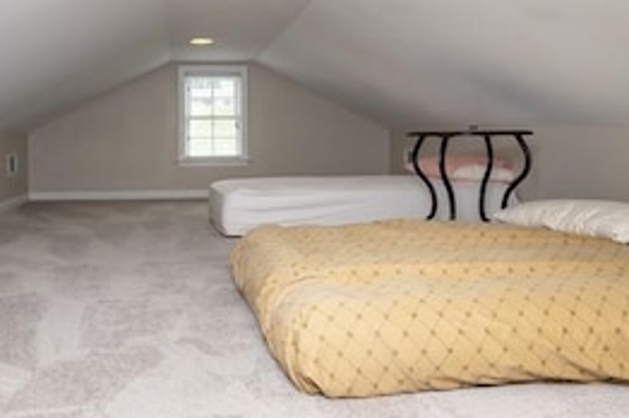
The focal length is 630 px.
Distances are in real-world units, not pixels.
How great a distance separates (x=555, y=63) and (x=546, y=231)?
83 centimetres

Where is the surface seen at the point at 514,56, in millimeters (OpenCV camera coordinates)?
(1025, -821, 3413)

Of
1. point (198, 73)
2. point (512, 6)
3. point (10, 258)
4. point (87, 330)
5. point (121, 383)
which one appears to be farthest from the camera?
point (198, 73)

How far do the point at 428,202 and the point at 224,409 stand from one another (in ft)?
10.9

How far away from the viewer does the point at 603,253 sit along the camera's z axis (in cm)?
275

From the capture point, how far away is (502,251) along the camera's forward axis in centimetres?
280

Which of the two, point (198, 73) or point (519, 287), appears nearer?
point (519, 287)

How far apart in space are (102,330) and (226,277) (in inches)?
39.3

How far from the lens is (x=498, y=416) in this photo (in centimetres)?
181

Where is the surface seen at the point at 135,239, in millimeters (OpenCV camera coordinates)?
(-1328, 205, 4536)

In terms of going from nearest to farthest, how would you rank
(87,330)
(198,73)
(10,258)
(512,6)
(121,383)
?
1. (121,383)
2. (87,330)
3. (512,6)
4. (10,258)
5. (198,73)

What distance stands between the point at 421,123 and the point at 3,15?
422 centimetres

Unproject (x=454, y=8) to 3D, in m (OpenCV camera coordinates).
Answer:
(0.68, -1.01, 3.17)

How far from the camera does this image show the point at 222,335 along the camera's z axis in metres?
2.39

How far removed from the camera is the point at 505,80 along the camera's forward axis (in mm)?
3839

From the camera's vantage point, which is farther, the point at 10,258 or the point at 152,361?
the point at 10,258

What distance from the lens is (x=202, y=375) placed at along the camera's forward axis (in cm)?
199

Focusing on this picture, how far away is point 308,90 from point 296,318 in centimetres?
585

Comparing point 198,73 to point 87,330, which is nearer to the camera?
point 87,330

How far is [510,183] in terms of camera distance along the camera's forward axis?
475 centimetres

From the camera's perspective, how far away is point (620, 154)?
390 cm

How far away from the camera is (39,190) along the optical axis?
275 inches

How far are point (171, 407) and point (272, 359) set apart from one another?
465mm
